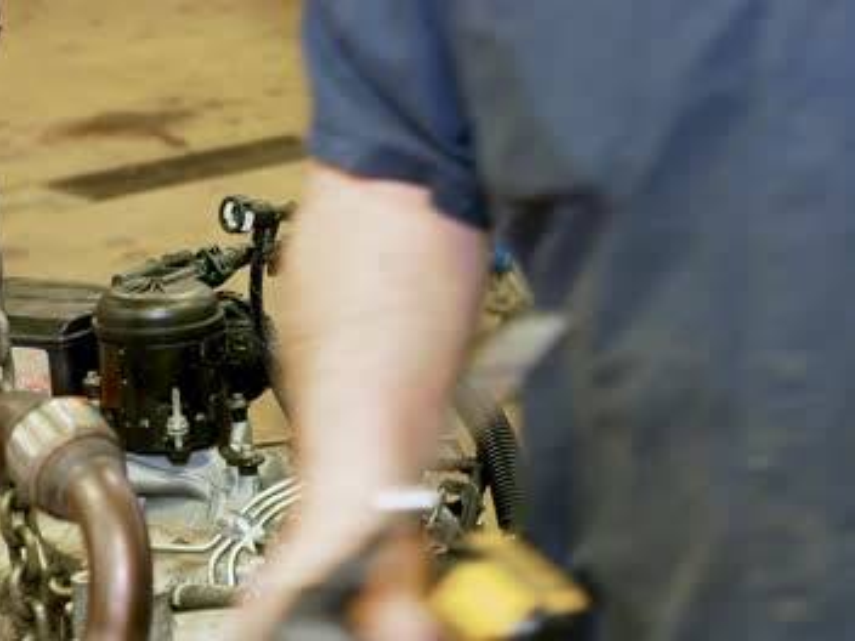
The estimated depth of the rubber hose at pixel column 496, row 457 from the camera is 116.7 in.
